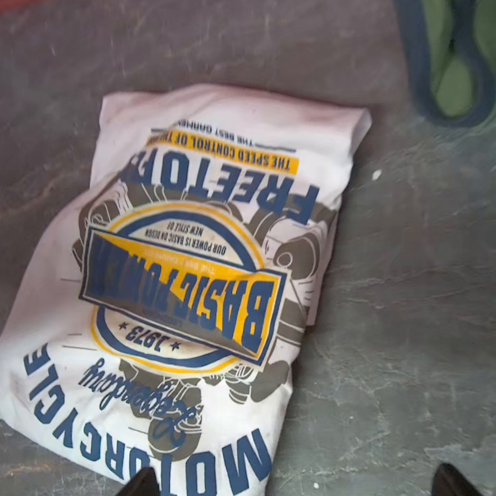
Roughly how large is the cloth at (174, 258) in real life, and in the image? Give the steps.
Real span ≈ 29.1 cm
Edges: (115, 479), (221, 86)
Span in the image = √((221 - 115)² + (479 - 86)²) = 407 px
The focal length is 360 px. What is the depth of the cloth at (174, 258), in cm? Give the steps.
Depth = focal length × real span / span in the image = 360 × 29.1 / 407 = 25.7 cm
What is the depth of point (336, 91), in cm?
29.9
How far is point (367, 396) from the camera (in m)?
0.23
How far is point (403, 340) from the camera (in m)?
0.23
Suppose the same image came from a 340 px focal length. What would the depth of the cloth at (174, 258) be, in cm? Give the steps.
Depth = focal length × real span / span in the image = 340 × 29.1 / 407 = 24.3 cm
